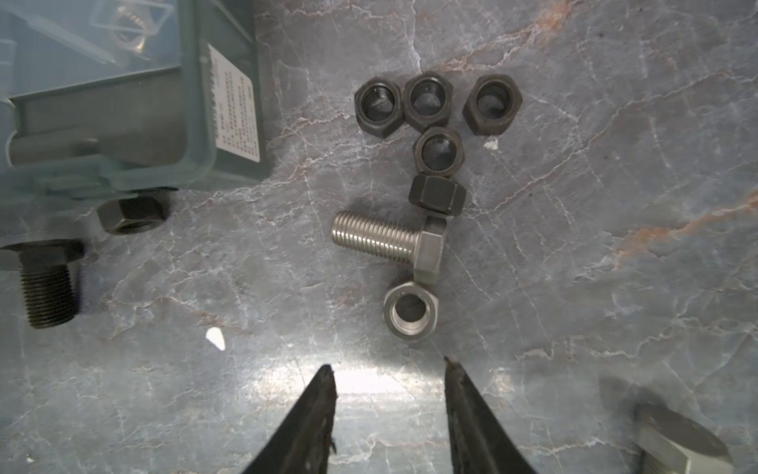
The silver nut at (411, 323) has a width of 23 mm.
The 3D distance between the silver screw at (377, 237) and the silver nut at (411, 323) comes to 40 mm.
